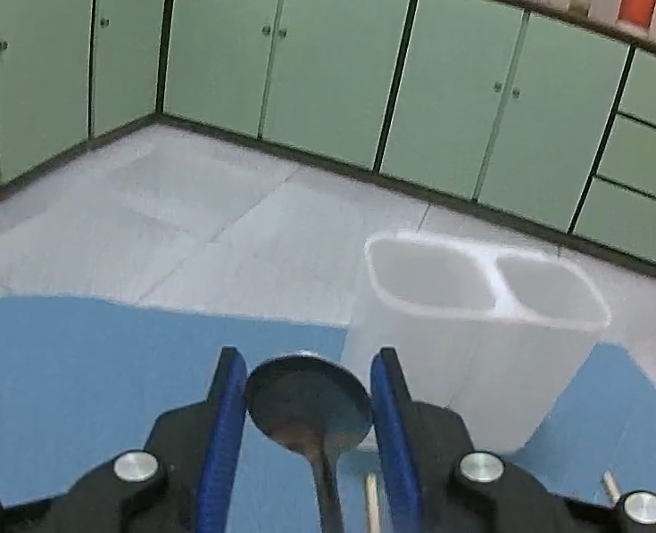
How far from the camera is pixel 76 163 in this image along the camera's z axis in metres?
1.736

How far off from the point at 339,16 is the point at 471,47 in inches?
18.20

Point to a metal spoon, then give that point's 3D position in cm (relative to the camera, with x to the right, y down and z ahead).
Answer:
(311, 407), at (-0.4, 3.2, 12.2)

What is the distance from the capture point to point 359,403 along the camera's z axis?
124 millimetres

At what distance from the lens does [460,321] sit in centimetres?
27.4

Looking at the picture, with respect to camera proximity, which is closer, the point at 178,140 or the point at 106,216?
the point at 106,216

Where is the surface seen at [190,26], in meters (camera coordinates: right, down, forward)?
(-0.528, -0.924, 1.925)

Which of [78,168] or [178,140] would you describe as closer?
[78,168]

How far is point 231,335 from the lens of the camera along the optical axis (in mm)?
410

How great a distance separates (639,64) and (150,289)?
1.590 meters

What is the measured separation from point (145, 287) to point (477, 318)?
110.4 centimetres

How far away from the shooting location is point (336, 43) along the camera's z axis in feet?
5.856

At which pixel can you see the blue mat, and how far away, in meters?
(93, 362), 0.356 meters

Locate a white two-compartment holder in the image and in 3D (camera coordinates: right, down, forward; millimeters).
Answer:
[478,346], at (83, 44, 293)

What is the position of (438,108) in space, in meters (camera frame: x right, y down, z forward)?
(0.378, -0.532, 1.778)

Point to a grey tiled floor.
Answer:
[145, 218]

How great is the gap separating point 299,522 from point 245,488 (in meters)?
0.038

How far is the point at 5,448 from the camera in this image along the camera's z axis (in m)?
0.277

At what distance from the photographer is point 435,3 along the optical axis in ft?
5.266

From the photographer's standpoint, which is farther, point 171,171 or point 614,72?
point 171,171

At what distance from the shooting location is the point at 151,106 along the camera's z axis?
2084mm
